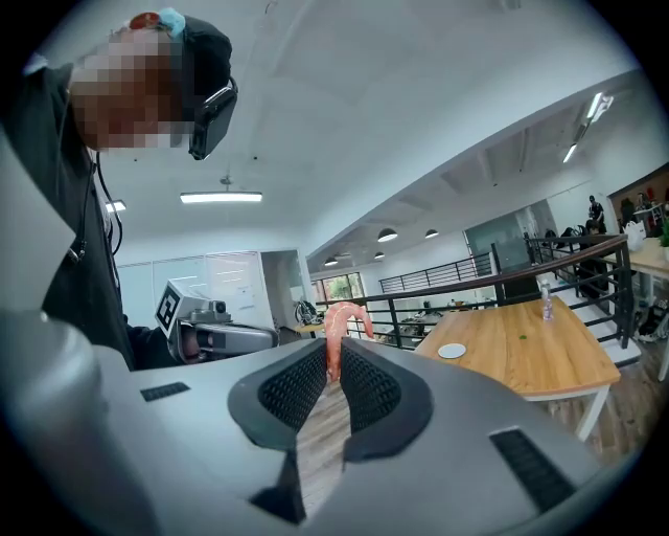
Under 1.2 meters from the camera, the point at 261,275? Return JSON.

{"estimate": false}

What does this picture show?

A wide-angle view from a gripper in a bright indoor space, with a person in dark clothes on the left, a wooden table on the right and black railings behind it.

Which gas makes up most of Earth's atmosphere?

Nitrogen

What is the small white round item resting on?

It is on the wooden table.

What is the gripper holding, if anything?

A pink, curved shrimp-like object

I'm trying to tell which is farther from the camera, the point at 390,195 or the point at 433,331. Return JSON.

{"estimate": "point at 390,195"}

hey which is further back, the point at 386,272 or the plate @ 452,351
Return JSON.

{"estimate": "point at 386,272"}

